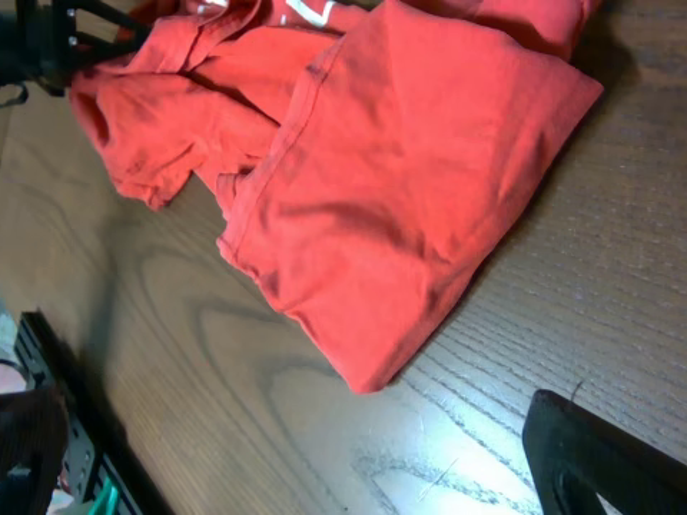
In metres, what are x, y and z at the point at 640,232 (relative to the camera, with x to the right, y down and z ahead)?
(0.118, -0.010, 0.197)

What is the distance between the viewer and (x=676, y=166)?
0.19 meters

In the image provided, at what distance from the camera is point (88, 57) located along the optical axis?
1.118 feet

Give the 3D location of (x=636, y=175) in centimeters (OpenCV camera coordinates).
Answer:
(11.8, -3.3, 19.9)

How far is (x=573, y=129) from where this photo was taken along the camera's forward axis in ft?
0.66

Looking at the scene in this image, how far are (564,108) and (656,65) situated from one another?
0.134ft

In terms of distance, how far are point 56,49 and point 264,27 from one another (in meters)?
0.16

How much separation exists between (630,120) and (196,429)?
1.135 feet

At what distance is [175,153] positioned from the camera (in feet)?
1.18

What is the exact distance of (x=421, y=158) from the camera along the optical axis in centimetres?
22.9

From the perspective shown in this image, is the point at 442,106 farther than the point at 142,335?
No

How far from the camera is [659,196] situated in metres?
0.19

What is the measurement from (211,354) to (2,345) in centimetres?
84.9

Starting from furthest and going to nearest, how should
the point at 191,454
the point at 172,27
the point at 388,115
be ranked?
the point at 191,454, the point at 172,27, the point at 388,115

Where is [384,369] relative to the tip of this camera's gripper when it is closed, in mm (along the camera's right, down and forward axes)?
(30, 24, 151)

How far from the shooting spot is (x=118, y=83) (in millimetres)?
347

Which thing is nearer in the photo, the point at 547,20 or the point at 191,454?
the point at 547,20

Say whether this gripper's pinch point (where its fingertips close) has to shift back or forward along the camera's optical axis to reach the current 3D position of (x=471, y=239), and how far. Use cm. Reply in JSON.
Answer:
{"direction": "forward", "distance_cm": 12.0}

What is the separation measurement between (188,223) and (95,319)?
0.654 feet

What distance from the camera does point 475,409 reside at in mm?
230

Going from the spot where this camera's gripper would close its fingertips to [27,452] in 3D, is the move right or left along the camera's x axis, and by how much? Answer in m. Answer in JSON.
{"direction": "left", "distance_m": 0.046}

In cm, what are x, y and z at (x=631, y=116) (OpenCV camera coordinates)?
(11.8, -5.8, 20.2)

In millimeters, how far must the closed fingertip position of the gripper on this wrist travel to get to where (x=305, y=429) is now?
214

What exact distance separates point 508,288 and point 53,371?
0.50m

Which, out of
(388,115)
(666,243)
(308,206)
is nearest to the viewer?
(666,243)

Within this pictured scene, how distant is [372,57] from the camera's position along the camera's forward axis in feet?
0.80

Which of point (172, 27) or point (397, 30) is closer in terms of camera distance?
point (397, 30)
